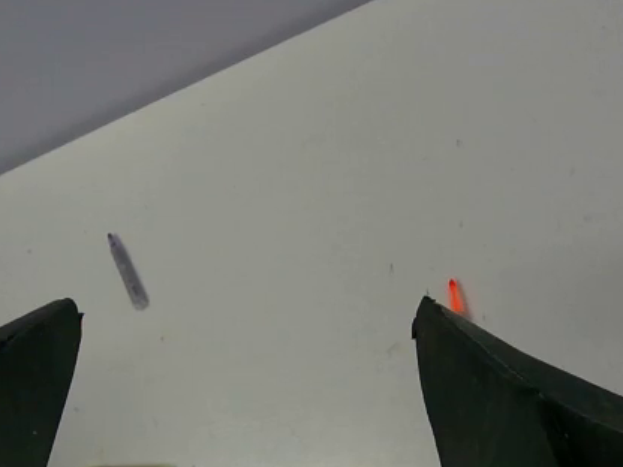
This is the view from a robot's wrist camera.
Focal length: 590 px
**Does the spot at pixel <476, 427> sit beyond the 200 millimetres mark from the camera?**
no

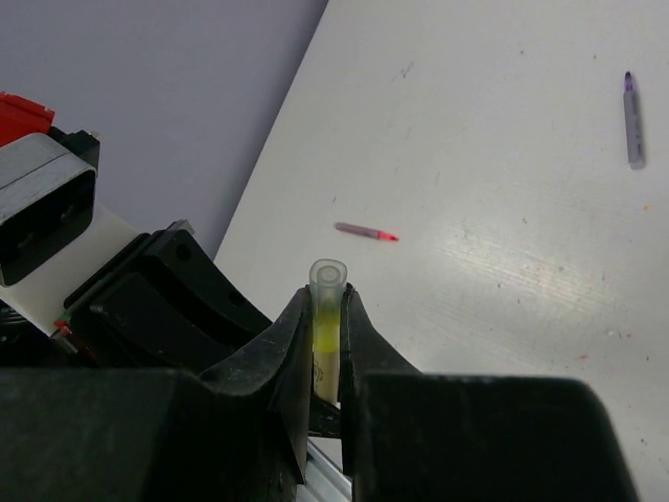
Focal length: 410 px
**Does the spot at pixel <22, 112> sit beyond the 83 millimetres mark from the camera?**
yes

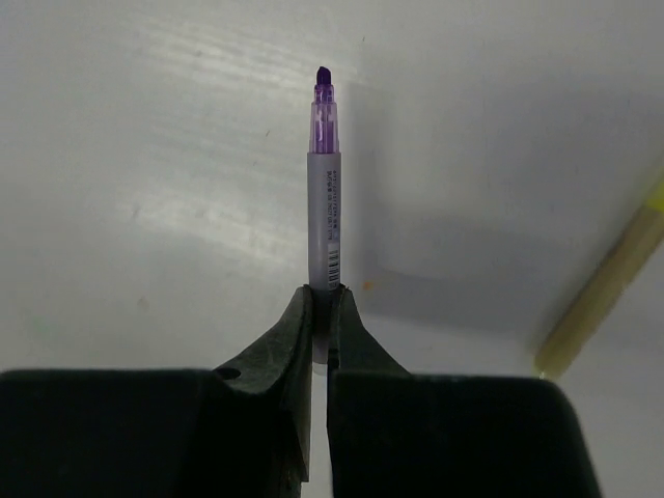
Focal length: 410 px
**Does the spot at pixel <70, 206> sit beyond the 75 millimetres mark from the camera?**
yes

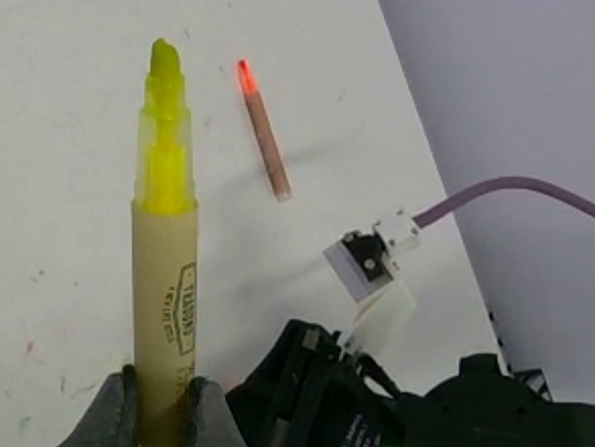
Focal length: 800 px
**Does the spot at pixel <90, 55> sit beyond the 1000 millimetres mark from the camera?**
no

